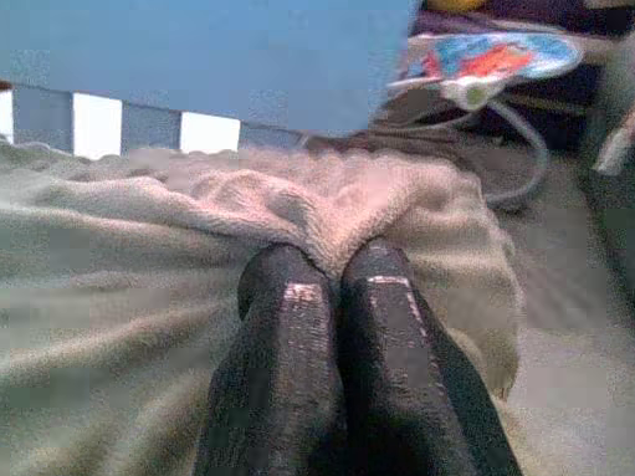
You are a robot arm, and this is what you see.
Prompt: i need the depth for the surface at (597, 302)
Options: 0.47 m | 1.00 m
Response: 1.00 m

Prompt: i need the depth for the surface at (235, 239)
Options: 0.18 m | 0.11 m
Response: 0.11 m

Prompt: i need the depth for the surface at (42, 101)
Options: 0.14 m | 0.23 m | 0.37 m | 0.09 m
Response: 0.37 m

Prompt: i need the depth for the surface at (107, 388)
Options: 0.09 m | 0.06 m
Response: 0.09 m

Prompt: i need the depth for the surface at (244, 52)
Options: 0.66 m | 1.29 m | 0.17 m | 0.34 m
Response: 0.34 m

